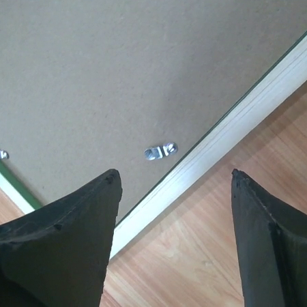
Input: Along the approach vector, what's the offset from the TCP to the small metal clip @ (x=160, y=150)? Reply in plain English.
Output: The gripper's remaining advance to be level with the small metal clip @ (x=160, y=150) is 3.9 cm.
